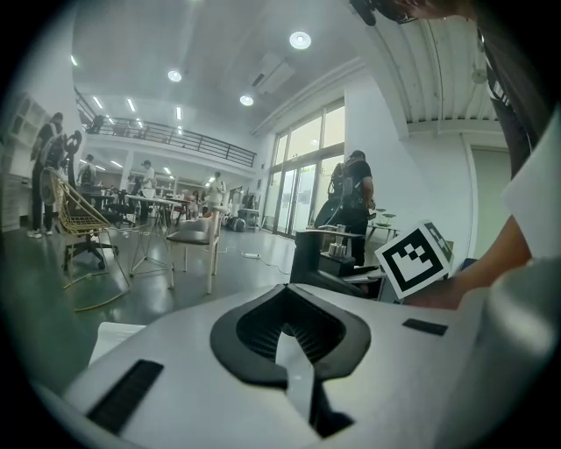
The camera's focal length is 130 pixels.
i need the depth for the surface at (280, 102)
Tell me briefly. Looks like 3.93 m.
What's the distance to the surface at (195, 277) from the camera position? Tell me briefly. Estimated at 1.05 m.
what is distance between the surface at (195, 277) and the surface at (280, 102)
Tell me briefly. My estimate is 5.81 m.
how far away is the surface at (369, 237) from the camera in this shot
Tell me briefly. Its depth is about 1.73 m.
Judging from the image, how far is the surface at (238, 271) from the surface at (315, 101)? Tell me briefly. Best guess: 5.10 m.
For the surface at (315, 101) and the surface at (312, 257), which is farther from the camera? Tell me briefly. The surface at (315, 101) is more distant.
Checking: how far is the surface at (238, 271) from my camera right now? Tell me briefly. 1.39 m, roughly.
